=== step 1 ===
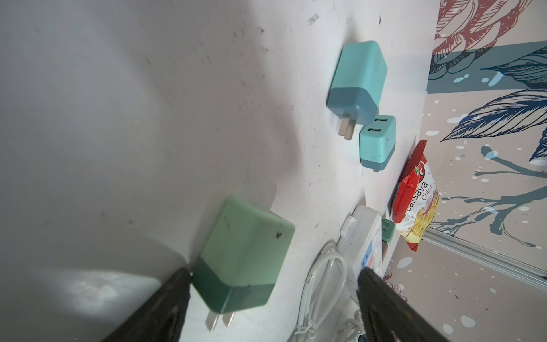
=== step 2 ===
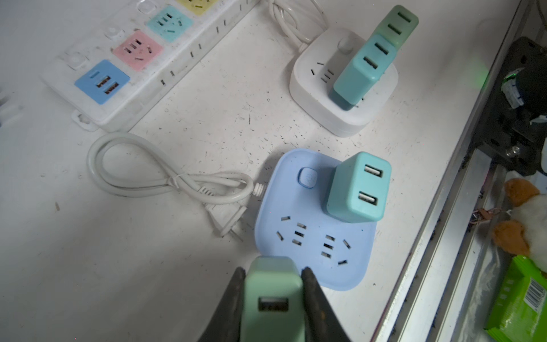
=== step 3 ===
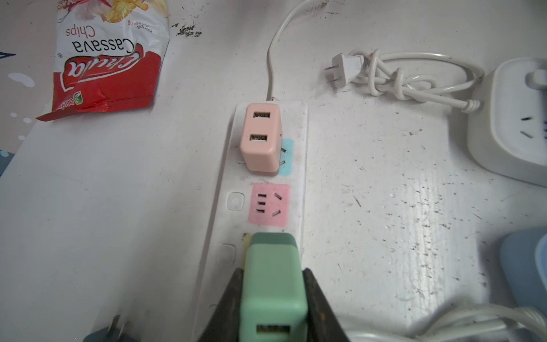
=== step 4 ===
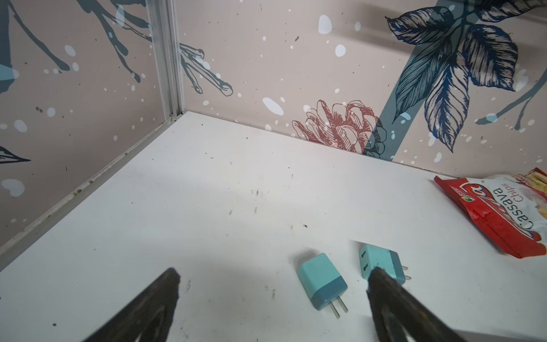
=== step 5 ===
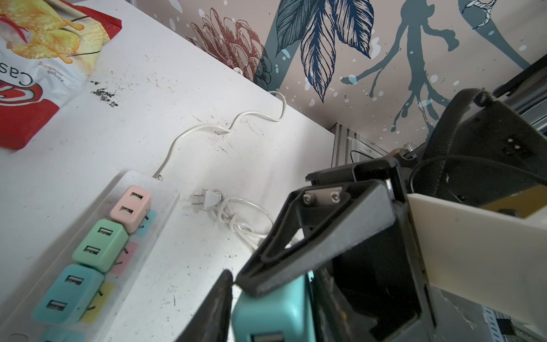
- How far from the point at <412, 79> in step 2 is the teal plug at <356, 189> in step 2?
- 0.214 metres
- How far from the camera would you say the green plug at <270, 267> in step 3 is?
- 0.082 metres
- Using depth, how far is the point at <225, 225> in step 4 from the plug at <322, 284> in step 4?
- 0.148 metres
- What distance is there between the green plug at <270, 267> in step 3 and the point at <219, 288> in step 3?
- 0.096 metres
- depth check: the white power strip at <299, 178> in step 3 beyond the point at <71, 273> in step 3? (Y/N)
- N
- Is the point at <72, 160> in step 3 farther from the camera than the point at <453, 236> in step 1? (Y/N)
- N
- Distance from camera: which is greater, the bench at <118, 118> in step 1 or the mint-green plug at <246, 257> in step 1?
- the mint-green plug
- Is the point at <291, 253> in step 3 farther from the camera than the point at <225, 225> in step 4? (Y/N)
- N
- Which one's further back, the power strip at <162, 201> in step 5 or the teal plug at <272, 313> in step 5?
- the power strip
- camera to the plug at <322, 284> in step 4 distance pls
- 0.221 metres
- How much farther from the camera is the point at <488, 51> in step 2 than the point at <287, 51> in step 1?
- 0.166 metres
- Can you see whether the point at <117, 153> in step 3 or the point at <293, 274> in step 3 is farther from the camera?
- the point at <117, 153> in step 3
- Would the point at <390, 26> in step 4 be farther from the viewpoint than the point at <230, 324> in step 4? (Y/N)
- Y
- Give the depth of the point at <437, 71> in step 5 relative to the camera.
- 0.456 metres
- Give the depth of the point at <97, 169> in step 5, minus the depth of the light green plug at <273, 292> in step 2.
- 0.210 metres
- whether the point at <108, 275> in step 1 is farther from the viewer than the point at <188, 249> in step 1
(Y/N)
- N
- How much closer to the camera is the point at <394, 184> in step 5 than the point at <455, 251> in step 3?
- 0.042 metres
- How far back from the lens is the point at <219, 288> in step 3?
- 0.152 metres
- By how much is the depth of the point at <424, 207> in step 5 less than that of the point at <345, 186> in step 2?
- 0.025 metres
